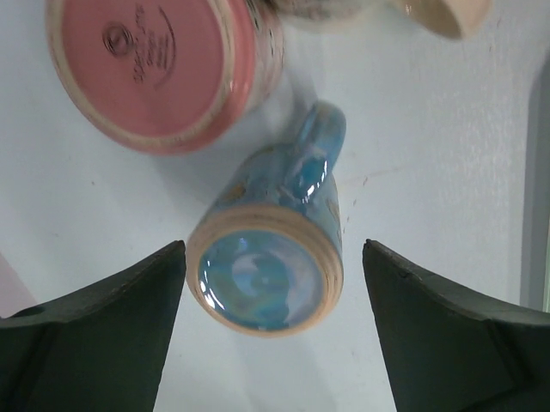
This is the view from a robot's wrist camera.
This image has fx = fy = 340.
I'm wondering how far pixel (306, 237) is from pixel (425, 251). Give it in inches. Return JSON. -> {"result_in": 6.5}
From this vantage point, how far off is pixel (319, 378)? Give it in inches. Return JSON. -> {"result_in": 14.1}
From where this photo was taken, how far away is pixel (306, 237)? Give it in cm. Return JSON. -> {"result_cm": 15.6}
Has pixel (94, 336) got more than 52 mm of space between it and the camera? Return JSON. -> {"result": true}
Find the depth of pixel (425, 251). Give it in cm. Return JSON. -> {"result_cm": 27.6}
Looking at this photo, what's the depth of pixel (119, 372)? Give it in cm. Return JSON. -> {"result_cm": 8.7}
